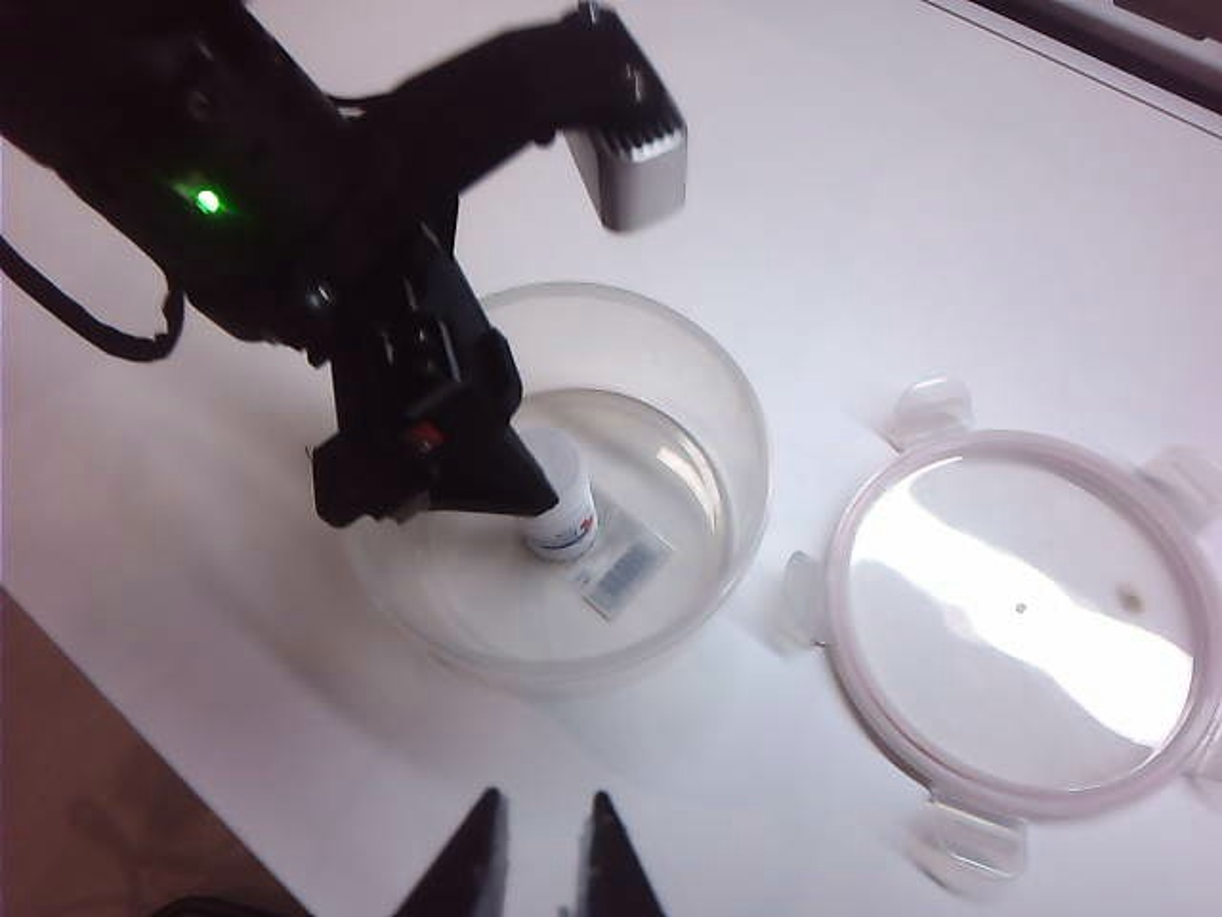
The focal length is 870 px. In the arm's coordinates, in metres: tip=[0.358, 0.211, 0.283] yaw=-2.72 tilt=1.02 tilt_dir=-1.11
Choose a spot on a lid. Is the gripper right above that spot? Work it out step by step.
Lid: at (1030, 619)
Spot straight below the gripper: (645, 867)
Gap right in the image ≈ 0.152 m
Gap up in the image ≈ 0.093 m
Image right, in the arm's axes = (cos(yaw), sin(yaw)) = (cos(-2.72), sin(-2.72)) = (-0.912, -0.409)
Image up, in the arm's axes = (-sin(yaw), cos(yaw)) = (0.409, -0.912)
Move = gap right * image right + gap up * image up = 0.152 * (-0.912, -0.409) + 0.093 * (0.409, -0.912) = (-0.101, -0.147) m
Goal = tip + move = (0.358, 0.211) + (-0.101, -0.147) = (0.257, 0.064) m
Distance to move = sqrt((-0.101)^2 + (-0.147)^2) = 0.178 m
Lined up (within 0.02 m)? 0.178 >= 0.02, so no
